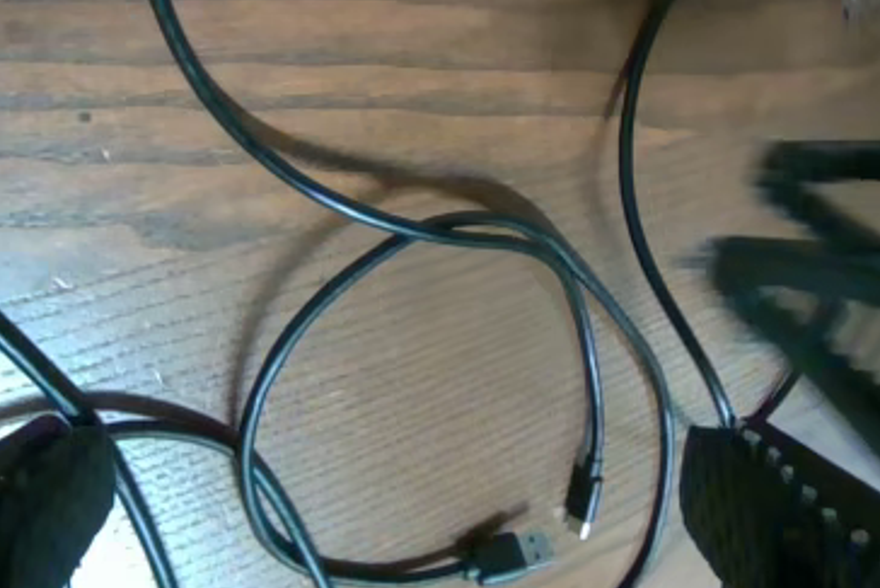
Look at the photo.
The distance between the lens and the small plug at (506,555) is 279 millimetres.
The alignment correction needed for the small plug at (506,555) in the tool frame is 38 millimetres to the right and 169 millimetres down.
